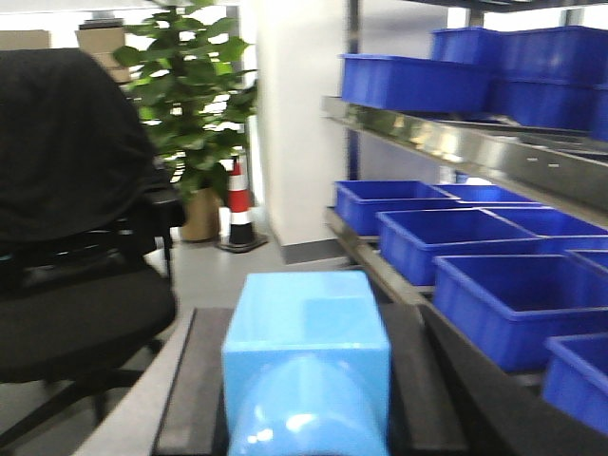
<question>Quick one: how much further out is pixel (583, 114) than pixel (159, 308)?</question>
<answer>It's 0.8ft deeper.</answer>
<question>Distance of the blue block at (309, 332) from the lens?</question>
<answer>Approximately 0.3ft.</answer>
